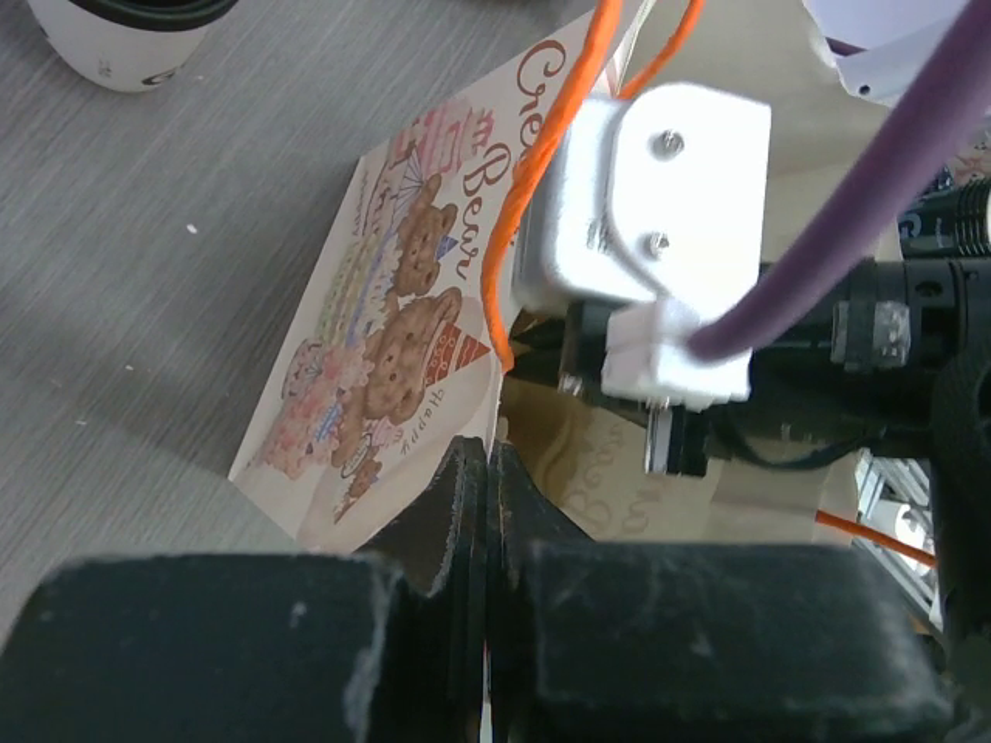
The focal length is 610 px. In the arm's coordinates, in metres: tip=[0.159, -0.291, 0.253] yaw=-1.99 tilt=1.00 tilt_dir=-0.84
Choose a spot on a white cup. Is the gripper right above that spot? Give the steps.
White cup: pixel (126, 45)
Going straight down, the gripper lands at: (398, 432)
Offset right in the image ≈ -0.070 m
Offset up in the image ≈ 0.150 m
Image right, in the arm's axes = (cos(yaw), sin(yaw)) = (cos(-1.99), sin(-1.99)) = (-0.407, -0.913)
Image up, in the arm's axes = (-sin(yaw), cos(yaw)) = (0.913, -0.407)
Move = offset right × image right + offset up × image up = -0.070 × (-0.407, -0.913) + 0.150 × (0.913, -0.407) = (0.165, 0.003) m
New position = tip + move = (0.159, -0.291) + (0.165, 0.003) = (0.324, -0.288) m
Distance to move = √(0.165² + 0.003²) = 0.165 m
Lined up (within 0.02 m)? 0.165 ≥ 0.02, so no
